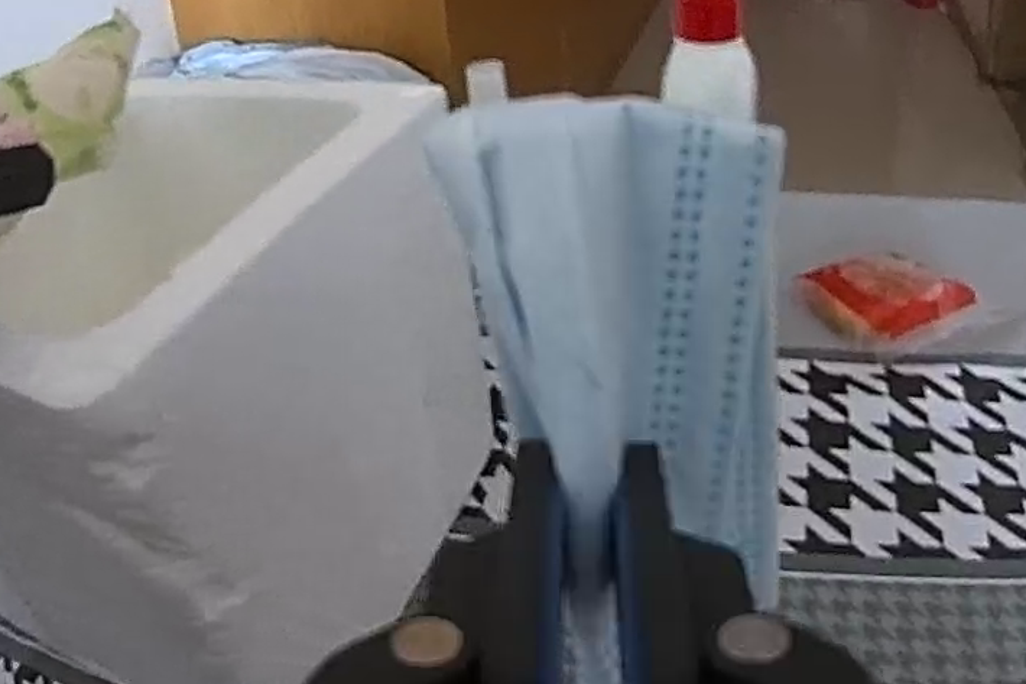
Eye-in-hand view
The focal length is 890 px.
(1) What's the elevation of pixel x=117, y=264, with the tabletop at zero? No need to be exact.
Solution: 4 inches
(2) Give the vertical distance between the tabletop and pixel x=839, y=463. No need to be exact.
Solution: 0 inches
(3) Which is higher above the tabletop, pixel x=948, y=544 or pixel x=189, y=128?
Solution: Pixel x=189, y=128
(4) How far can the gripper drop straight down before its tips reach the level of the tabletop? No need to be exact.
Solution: 6 inches
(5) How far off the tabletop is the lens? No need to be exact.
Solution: 10 inches
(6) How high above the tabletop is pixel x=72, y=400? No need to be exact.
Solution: 6 inches
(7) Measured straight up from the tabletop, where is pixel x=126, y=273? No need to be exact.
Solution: 3 inches
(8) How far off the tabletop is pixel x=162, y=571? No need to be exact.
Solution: 4 inches
